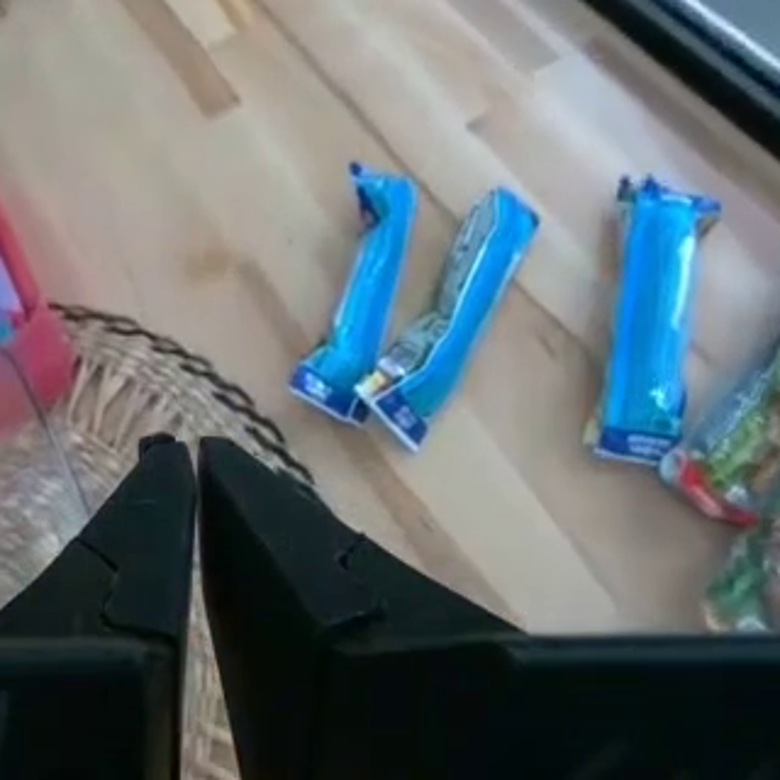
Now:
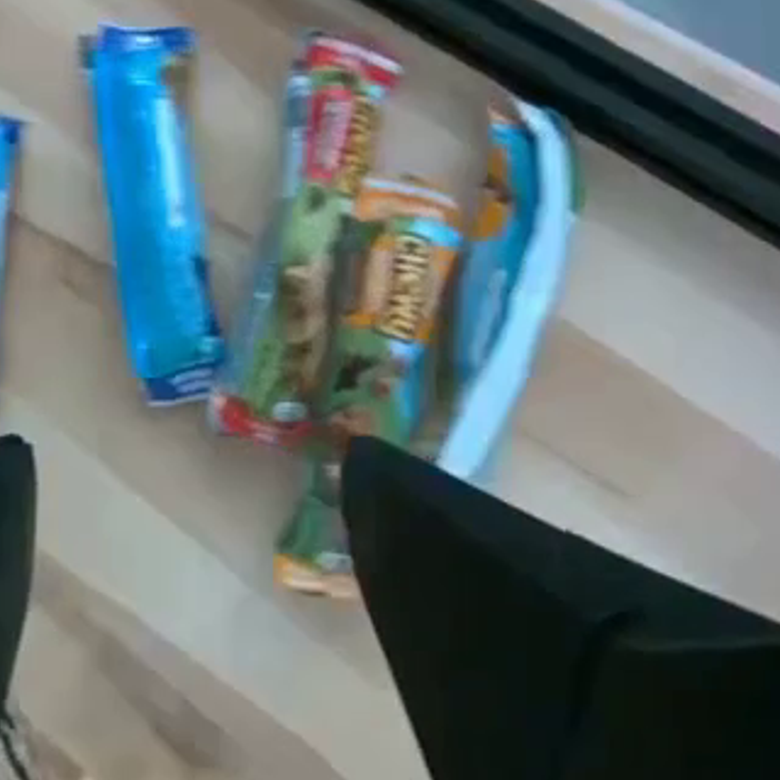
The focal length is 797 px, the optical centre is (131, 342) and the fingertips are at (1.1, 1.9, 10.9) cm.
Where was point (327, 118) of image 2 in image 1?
out of view
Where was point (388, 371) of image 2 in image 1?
out of view
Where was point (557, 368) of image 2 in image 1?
out of view
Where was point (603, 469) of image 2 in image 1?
out of view
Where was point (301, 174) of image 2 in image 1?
out of view
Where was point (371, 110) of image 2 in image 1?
out of view
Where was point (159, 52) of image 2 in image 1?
[691, 208]
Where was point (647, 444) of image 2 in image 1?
out of view
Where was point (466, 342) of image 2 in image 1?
out of view
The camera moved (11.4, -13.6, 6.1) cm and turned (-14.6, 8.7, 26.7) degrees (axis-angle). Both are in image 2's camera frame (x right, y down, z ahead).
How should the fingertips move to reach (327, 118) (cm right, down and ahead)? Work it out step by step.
In image 1: out of view, so can't triangulate
Depth ≈ 24.7 cm
Right of the camera = (x - centre x) * depth / focal length = (327 - 131) * 24.7 / 797 = 6.1 cm
Down from the camera = (y - centre y) * depth / focal length = (118 - 342) * 24.7 / 797 = -6.9 cm
From the fingertips = (right, down, depth) - fingertips = (6.1, -6.9, 24.7) - (1.1, 1.9, 10.9) = (5.0, -8.8, 13.8) cm
Between the fingers? no
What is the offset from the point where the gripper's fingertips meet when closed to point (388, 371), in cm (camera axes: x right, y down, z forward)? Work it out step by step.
In image 1: out of view, so can't triangulate
Depth ≈ 23.8 cm
Right of the camera = (x - centre x) * depth / focal length = (388 - 131) * 23.8 / 797 = 7.7 cm
Down from the camera = (y - centre y) * depth / focal length = (371 - 342) * 23.8 / 797 = 0.9 cm
From the fingertips = (right, down, depth) - fingertips = (7.7, 0.9, 23.8) - (1.1, 1.9, 10.9) = (6.6, -1.0, 12.9) cm
Between the fingers? no
